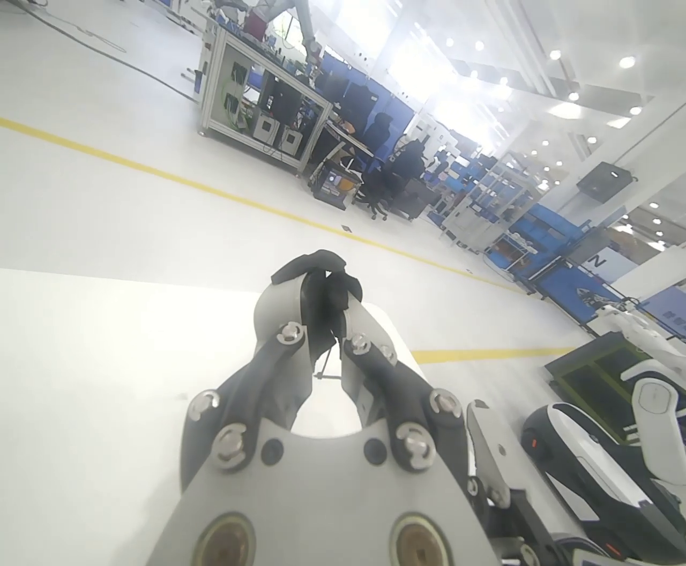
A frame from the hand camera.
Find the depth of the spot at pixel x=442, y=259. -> 402.1 cm.
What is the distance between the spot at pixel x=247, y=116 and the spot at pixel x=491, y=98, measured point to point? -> 818.6 cm.
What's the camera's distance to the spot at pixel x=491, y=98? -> 720.7 cm.
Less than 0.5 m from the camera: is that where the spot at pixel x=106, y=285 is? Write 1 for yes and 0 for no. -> 1
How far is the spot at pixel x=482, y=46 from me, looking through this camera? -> 711.3 cm.
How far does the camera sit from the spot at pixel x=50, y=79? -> 188.1 cm.
